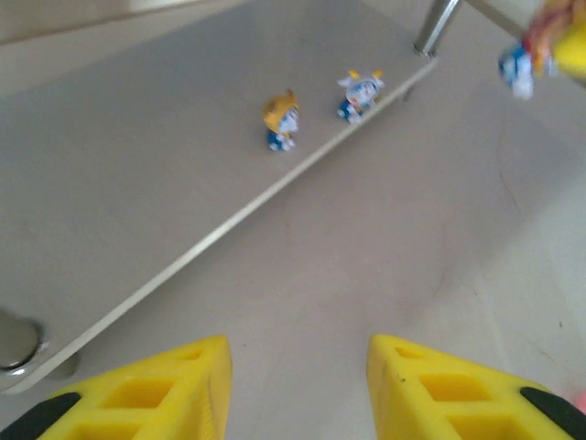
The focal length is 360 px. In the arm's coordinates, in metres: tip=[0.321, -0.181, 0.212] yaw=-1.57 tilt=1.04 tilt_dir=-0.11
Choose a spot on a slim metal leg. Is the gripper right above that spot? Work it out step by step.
Slim metal leg: at (431, 27)
Where the gripper would land: (251, 417)
Offset right in the picture ≈ 0.165 m
Offset up in the picture ≈ 0.365 m
Picture right, in the arm's axes = (cos(yaw), sin(yaw)) = (cos(-1.57), sin(-1.57)) = (0.001, -1.000)
Picture up, in the arm's axes = (-sin(yaw), cos(yaw)) = (1.000, 0.001)
Move = offset right × picture right + offset up × picture up = 0.165 × (0.001, -1.000) + 0.365 × (1.000, 0.001) = (0.365, -0.165) m
Target = tip + move = (0.321, -0.181) + (0.365, -0.165) = (0.686, -0.346) m
Distance to move = √(0.365² + (-0.165)²) = 0.401 m
Lined up (within 0.02 m)? 0.401 ≥ 0.02, so no
